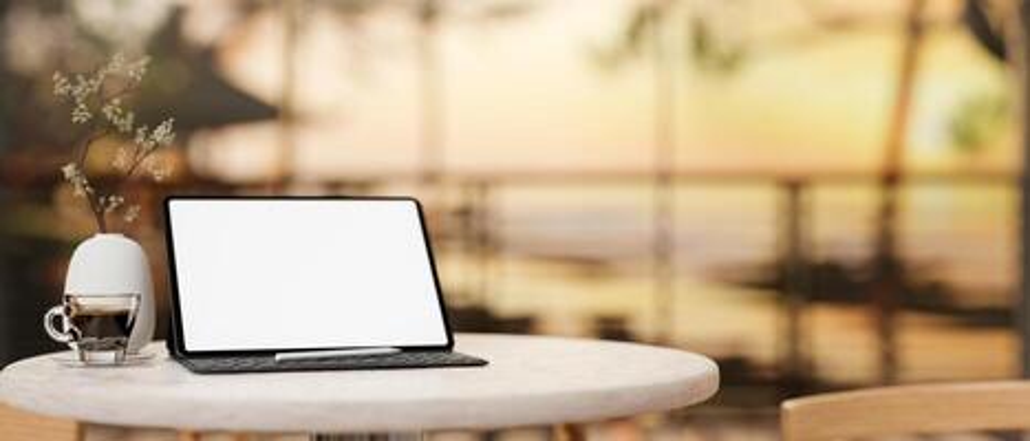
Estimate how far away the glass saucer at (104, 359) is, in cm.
224.8
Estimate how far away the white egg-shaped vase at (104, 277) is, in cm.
226.7
